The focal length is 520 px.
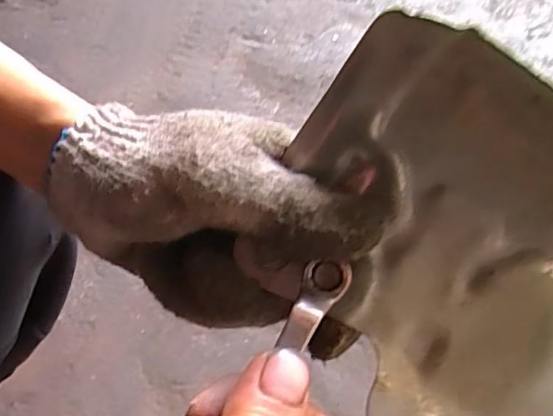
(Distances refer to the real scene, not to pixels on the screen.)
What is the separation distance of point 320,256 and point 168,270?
5.8 centimetres

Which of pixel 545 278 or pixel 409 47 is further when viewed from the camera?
pixel 545 278

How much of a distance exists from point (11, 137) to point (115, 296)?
18.85 inches

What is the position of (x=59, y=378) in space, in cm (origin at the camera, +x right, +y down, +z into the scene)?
(-26.0, 20.3, 58.8)

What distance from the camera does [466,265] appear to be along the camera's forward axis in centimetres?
19.1

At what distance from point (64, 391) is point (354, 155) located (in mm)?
533

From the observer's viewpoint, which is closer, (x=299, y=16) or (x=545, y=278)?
(x=545, y=278)

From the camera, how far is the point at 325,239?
0.557 ft

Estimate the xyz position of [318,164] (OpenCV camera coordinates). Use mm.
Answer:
(14, -15, 193)

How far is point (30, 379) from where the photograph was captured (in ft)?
1.911

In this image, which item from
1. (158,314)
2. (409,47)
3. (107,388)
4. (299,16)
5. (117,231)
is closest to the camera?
(409,47)

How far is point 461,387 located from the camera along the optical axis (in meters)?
0.188

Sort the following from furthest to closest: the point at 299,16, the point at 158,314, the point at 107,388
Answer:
the point at 299,16
the point at 158,314
the point at 107,388

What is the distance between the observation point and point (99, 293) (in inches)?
25.68

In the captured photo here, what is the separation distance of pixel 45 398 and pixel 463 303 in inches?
21.41

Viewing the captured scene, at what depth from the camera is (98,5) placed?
0.983m

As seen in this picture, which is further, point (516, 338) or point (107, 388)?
point (107, 388)

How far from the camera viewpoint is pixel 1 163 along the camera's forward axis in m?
0.224

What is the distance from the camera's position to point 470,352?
0.623 feet

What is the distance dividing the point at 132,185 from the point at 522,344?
0.147 metres

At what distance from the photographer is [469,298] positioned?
0.622 feet

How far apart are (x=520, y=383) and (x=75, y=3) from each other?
101.9 centimetres

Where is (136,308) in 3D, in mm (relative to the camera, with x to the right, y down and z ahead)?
(-179, 129, 644)
